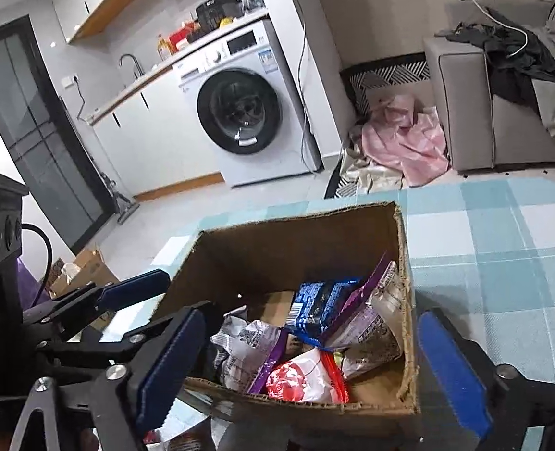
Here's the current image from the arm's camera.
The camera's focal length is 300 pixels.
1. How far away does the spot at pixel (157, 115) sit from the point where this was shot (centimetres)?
About 204.6 cm from the camera.
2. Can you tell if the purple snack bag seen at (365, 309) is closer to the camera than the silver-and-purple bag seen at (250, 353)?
yes
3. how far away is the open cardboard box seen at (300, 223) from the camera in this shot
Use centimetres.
Close to 27.9 cm.
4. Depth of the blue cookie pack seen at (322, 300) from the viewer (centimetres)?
That's 27.6 cm.
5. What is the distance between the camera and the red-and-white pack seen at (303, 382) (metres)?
I'd say 0.226 m.
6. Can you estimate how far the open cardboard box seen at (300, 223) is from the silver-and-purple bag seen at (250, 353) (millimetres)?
Roughly 130 mm.
